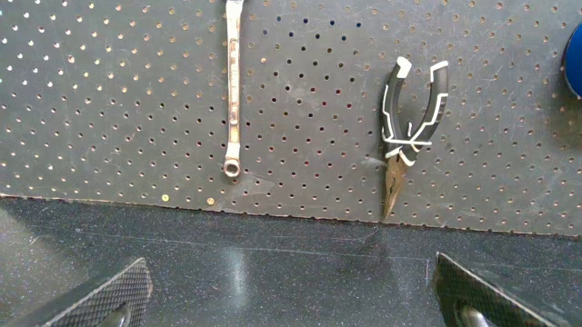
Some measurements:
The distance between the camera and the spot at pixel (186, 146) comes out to 32.0 centimetres.
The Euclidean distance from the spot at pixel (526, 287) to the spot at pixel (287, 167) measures 25.5 centimetres.
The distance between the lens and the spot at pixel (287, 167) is 32.4 centimetres.
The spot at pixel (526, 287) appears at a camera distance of 27.4 centimetres.
